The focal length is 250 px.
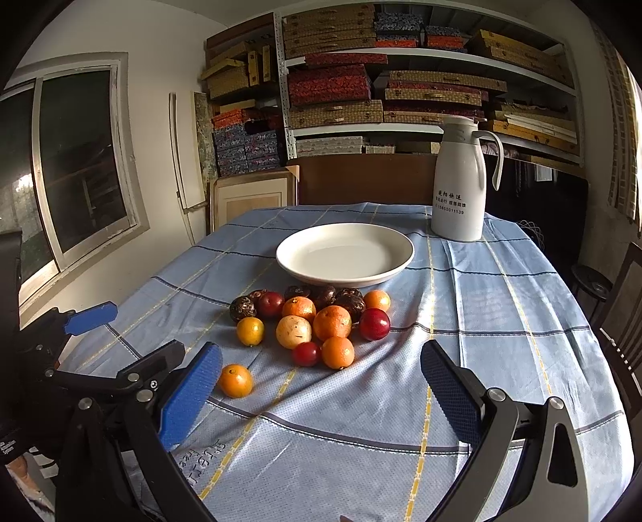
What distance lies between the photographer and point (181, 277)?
1.592ft

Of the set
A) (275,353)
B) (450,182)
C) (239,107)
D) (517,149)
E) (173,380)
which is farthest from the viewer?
(239,107)

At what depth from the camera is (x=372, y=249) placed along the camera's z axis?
504 mm

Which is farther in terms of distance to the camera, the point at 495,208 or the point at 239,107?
the point at 239,107

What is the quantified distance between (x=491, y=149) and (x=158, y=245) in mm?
2044

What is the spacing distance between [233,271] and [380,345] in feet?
1.108

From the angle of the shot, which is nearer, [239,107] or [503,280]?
[503,280]

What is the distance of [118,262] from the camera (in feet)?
3.217

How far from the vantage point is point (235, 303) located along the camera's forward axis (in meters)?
0.337

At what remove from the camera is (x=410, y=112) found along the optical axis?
1.066 meters

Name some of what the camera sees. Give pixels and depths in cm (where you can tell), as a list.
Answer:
- empty white plate (344, 235): 56.3 cm
- white thermos jug (461, 180): 46.8 cm
- window (80, 160)

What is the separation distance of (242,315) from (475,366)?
309 mm

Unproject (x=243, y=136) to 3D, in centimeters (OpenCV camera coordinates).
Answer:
(-54.6, -94.3, 145.2)

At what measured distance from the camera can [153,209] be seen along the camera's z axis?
119.2 cm

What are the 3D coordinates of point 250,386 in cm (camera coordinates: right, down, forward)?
(-7.4, 11.7, 22.9)

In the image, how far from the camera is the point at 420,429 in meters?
0.183

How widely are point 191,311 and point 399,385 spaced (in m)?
0.342

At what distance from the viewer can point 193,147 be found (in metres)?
1.355
